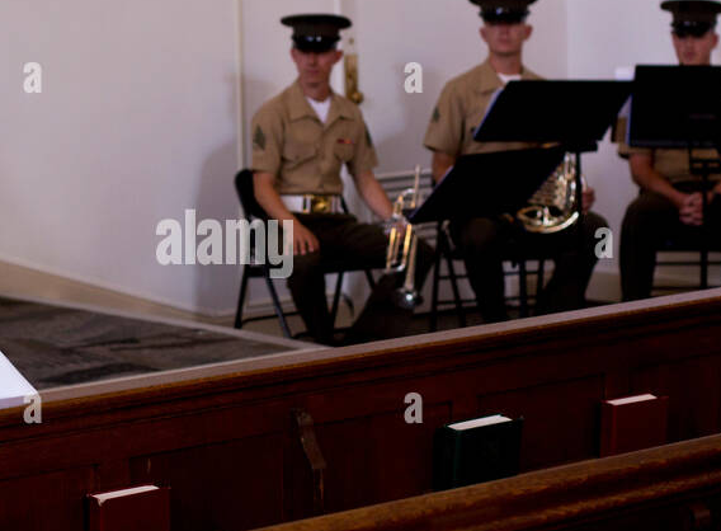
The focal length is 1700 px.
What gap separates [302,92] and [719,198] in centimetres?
191

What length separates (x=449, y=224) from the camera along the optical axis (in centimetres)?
736

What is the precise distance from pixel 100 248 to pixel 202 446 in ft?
15.6

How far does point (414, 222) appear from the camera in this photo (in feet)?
20.8

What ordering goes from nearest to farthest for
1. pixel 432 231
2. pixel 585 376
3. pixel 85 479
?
pixel 85 479 → pixel 585 376 → pixel 432 231

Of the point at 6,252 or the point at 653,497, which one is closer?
the point at 653,497

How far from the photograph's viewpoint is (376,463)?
299cm

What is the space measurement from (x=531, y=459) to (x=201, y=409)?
0.79 m

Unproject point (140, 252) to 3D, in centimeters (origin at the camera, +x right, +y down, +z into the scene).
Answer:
(-99, -6, 760)

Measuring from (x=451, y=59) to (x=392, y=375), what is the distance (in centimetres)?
590

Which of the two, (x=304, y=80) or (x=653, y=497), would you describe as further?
(x=304, y=80)

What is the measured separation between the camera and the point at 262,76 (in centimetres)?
799

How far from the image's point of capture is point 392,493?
3.02m

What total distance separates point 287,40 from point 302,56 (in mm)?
626

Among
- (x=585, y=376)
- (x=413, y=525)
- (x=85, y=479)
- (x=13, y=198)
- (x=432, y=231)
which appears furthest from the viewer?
(x=432, y=231)

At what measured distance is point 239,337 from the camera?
5992 millimetres

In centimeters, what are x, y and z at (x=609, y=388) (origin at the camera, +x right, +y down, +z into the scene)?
(48, 24, 336)

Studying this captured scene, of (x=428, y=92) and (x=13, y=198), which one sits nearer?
(x=13, y=198)

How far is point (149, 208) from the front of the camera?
25.0 feet

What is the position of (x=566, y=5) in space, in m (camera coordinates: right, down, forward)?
(1.09, -1.38, 9.20)

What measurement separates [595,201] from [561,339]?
19.8 ft

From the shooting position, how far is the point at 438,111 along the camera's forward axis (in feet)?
26.0

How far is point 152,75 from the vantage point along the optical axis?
298 inches
